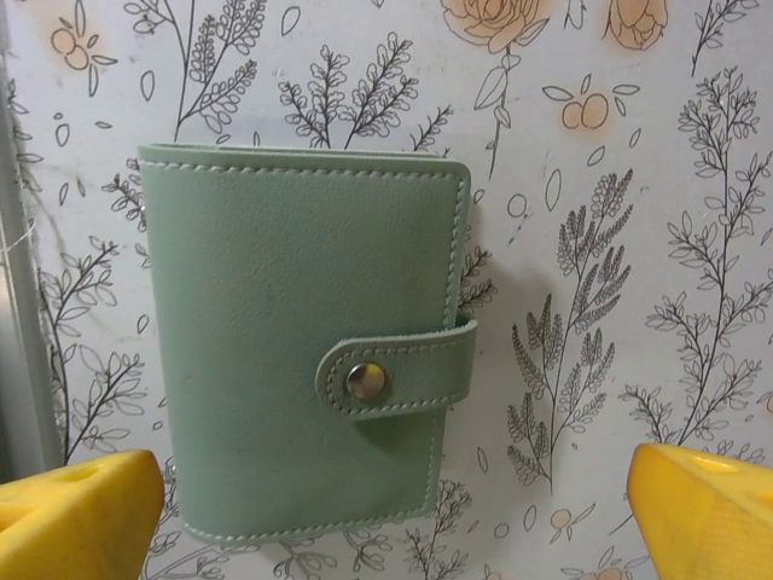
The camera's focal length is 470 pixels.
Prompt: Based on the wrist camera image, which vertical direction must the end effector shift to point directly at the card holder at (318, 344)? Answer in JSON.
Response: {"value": "up"}

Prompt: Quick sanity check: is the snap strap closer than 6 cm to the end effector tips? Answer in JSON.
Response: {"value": true}

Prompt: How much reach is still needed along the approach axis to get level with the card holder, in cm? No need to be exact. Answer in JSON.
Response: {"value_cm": 3}

